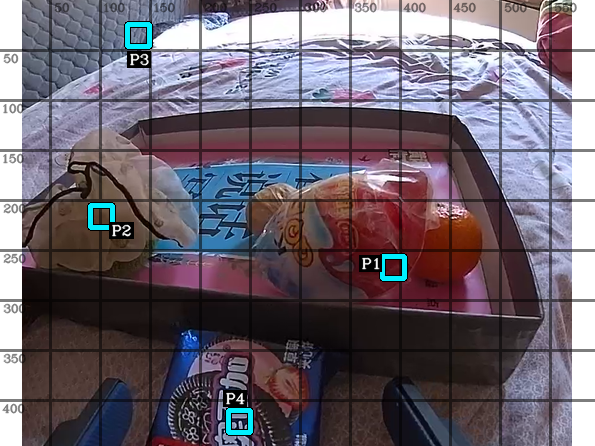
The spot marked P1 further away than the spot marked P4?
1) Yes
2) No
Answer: 1) Yes
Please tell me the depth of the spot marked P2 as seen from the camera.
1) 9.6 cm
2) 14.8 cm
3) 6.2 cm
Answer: 2) 14.8 cm
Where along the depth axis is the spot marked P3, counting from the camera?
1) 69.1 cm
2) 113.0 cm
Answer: 2) 113.0 cm
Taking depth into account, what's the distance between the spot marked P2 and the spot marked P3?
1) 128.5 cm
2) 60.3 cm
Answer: 1) 128.5 cm
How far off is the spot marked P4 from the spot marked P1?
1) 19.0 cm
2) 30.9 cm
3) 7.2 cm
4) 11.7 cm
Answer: 3) 7.2 cm
